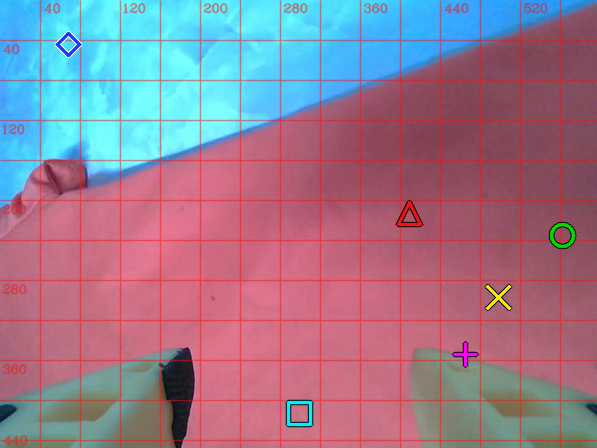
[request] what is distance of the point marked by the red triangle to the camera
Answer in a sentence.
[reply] The point marked by the red triangle is at a depth of 6.6 in.
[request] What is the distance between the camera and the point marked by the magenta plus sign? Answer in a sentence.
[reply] Seen from the camera, the point marked by the magenta plus sign lies at a depth of 6.1 in.
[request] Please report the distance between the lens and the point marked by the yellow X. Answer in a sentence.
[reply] The point marked by the yellow X sits 5.9 in from the camera.
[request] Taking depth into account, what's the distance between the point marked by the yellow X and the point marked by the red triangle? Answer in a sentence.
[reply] The segment joining the point marked by the yellow X and the point marked by the red triangle has a length of 2.0 in.
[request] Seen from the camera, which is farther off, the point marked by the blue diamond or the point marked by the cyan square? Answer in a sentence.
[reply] As for the point marked by the blue diamond and the point marked by the cyan square, the farther away is the point marked by the blue diamond.
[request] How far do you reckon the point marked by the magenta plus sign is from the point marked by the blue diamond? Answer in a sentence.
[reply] distance from the point marked by the magenta plus sign to the point marked by the blue diamond is roughly 14.4 in
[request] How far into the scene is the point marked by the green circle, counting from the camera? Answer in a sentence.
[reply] Measured from the camera, the point marked by the green circle is 5.5 in away.
